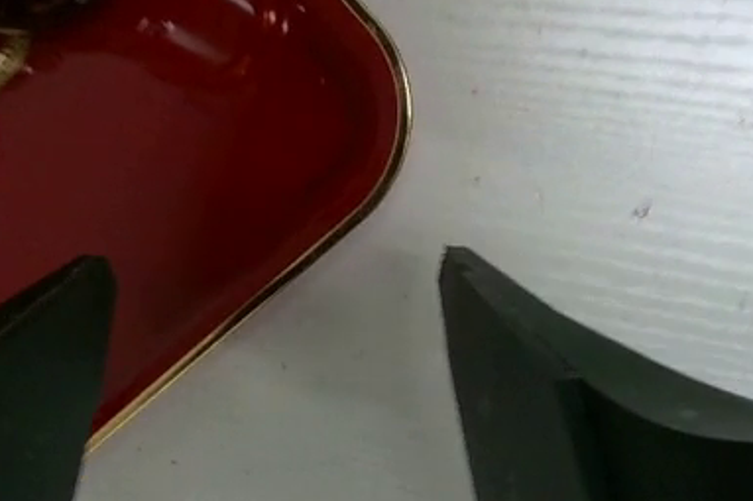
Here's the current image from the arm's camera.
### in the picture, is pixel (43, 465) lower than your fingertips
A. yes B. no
A

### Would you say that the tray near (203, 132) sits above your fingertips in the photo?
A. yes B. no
A

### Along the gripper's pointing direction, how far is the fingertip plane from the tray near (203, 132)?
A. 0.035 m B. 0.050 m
B

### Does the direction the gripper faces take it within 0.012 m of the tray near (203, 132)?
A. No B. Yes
A

